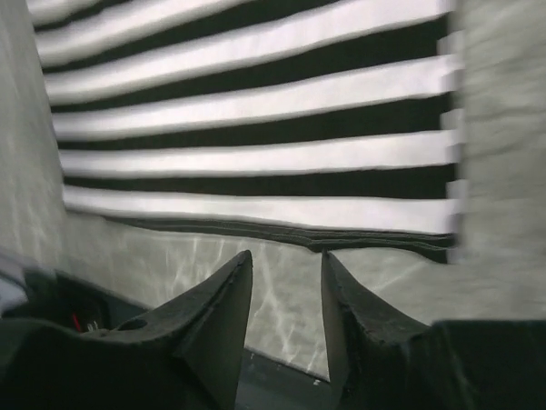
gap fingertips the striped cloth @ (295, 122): 11.7 cm
